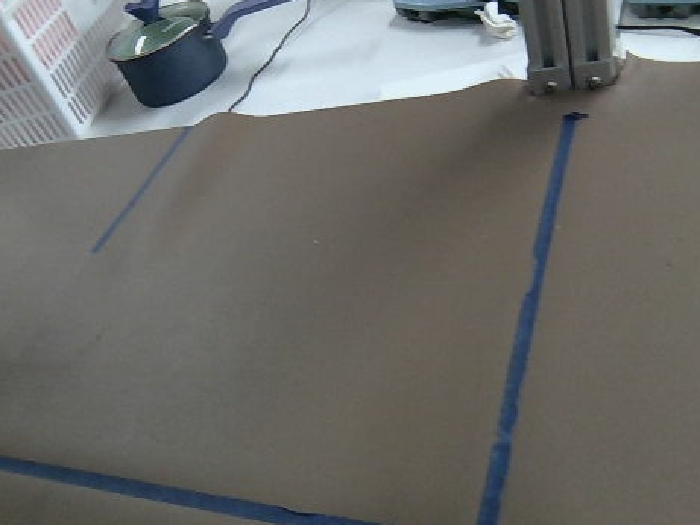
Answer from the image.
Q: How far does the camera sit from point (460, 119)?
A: The camera is 0.591 m from point (460, 119).
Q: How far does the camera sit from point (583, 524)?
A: The camera is 0.317 m from point (583, 524).
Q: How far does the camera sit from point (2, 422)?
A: The camera is 0.504 m from point (2, 422).
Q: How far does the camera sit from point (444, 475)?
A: The camera is 0.357 m from point (444, 475).
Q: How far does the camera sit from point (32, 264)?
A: The camera is 0.657 m from point (32, 264).
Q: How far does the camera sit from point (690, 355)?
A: The camera is 0.361 m from point (690, 355).
